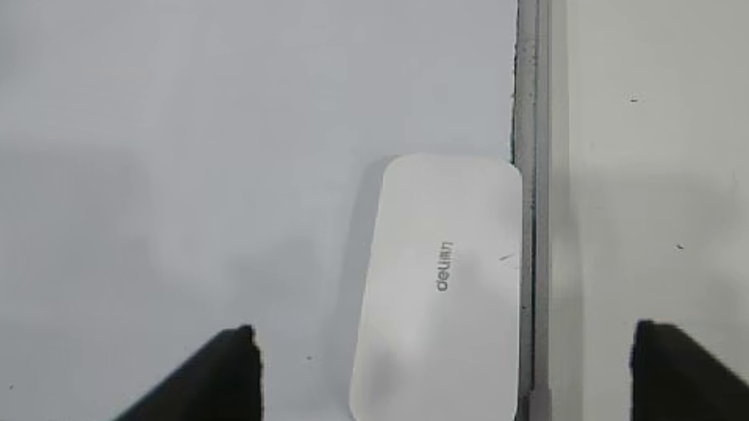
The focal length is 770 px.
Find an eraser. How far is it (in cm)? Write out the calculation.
Position in the image: (441, 304)
Edge pixels: (363, 298), (517, 309)
Span in pixels = sqrt((517 - 363)**2 + (309 - 298)**2) = 154 px
Real span ~ 6.1 cm
Depth = focal length * real span / span in pixels = 770 * 6.1 / 154 = 30.5 cm
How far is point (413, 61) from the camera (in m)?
0.423
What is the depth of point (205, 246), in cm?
35.4
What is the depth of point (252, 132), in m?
0.395
